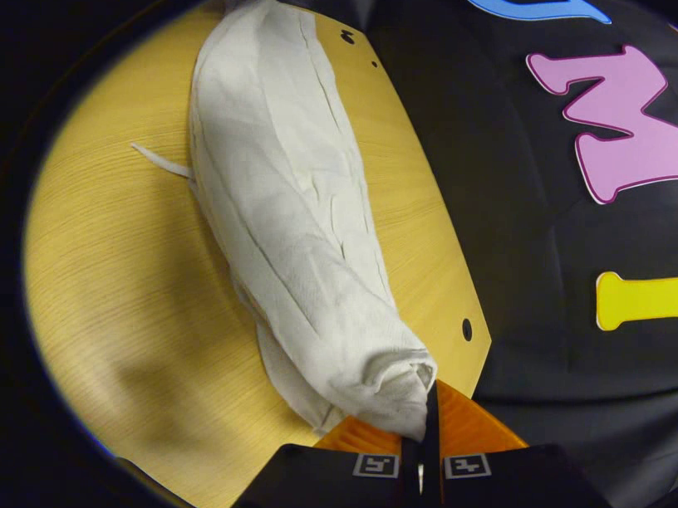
nearer the camera? point x=536, y=135 or point x=213, y=304
point x=213, y=304

Could you work out the distance between point x=213, y=304 and point x=556, y=309, in meters? Leave out the unit.
0.683

Can you tell me whether point x=448, y=101 or point x=610, y=178 is closer to the camera?
point x=610, y=178

How far from the camera would you say point x=556, y=309 is, in meters? Leave out the unit.
0.469

